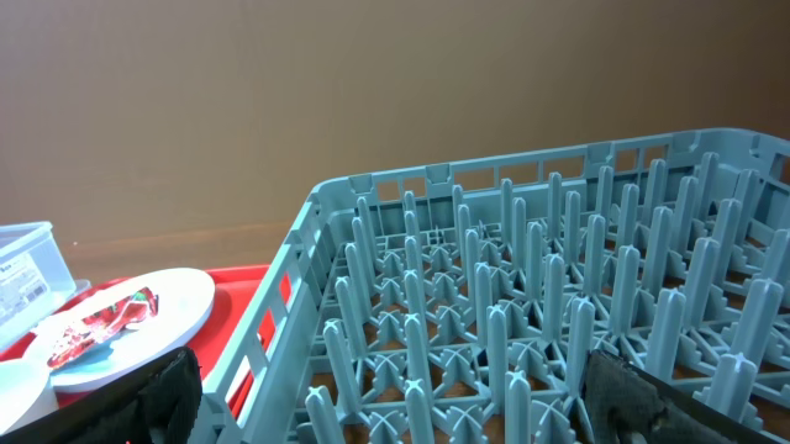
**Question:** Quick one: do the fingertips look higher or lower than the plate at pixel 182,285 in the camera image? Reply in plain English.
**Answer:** The fingertips are lower in the camera image.

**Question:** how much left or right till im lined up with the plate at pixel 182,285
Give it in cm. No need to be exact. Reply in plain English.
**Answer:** Roughly 25 cm to the left for the plate at pixel 182,285.

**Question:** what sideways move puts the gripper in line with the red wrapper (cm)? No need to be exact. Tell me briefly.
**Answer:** Close to 30 cm to the left.

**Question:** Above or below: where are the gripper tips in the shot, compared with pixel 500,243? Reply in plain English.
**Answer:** In the shot, the gripper tips are below pixel 500,243.

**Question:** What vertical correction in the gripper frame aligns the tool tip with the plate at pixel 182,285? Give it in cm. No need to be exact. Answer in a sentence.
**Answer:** The up/down move of the end effector in its own frame that lines it up with the plate at pixel 182,285 is 19 cm down.

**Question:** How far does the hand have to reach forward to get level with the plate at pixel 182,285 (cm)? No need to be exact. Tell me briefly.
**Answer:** Approximately 32 cm.

